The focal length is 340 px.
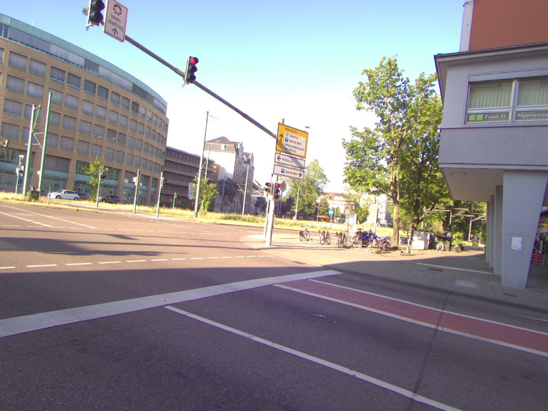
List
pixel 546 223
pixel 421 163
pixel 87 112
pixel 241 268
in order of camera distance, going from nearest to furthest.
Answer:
pixel 241 268 → pixel 546 223 → pixel 421 163 → pixel 87 112

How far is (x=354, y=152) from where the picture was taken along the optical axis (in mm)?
27901

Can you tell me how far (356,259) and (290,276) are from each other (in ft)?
23.6

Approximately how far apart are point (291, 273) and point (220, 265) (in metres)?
2.10

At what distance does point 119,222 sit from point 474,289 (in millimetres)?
17188

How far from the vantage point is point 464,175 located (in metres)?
14.3

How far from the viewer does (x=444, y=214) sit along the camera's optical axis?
7394 cm

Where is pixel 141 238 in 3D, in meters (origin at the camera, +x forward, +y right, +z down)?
(13.03, -5.15, 1.22)

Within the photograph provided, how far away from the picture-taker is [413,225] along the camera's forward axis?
3436 centimetres

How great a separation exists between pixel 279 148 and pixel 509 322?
11823mm

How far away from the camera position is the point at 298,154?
57.8ft

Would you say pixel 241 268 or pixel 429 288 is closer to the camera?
pixel 241 268

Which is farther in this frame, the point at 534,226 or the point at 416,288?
the point at 534,226

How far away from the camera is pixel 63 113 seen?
58004 mm

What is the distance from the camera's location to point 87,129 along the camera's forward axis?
61786 millimetres

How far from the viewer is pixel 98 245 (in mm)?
9780

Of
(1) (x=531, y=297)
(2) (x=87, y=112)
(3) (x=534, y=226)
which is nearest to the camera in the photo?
(1) (x=531, y=297)

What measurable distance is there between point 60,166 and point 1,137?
9.17 meters

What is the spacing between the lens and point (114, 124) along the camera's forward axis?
66915 millimetres

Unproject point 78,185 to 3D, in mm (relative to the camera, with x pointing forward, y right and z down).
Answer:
(63412, -36913, -3562)

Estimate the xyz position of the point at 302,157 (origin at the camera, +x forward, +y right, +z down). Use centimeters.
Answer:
(1780, 148, -242)

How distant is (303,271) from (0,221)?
11007 mm

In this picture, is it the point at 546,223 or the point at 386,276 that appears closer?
the point at 386,276
